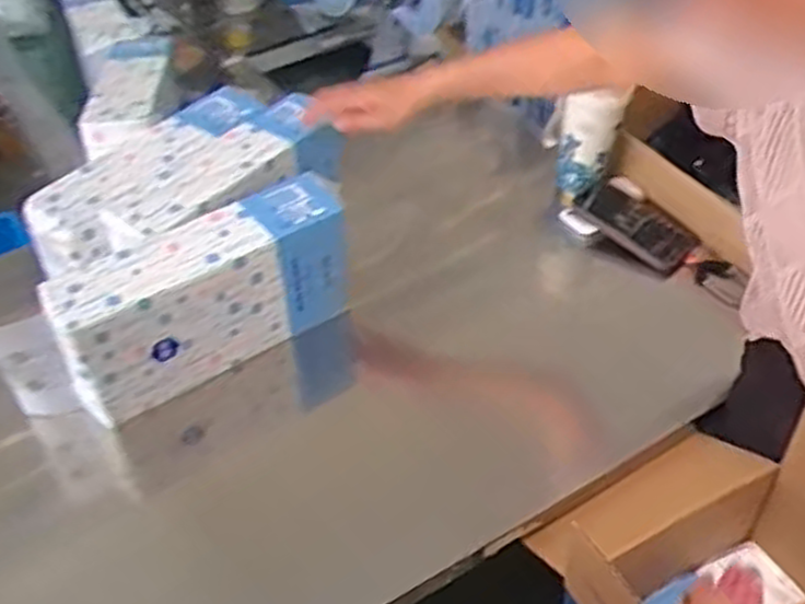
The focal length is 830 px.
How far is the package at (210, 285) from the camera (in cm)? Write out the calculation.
Edge pixels: (63, 358), (345, 242)
Real size ≈ 35.1 cm
Apparent size = √((345 - 63)² + (358 - 242)²) = 305 px
Distance from the camera = focal length · real size / apparent size = 830 · 35.1 / 305 = 95.5 cm
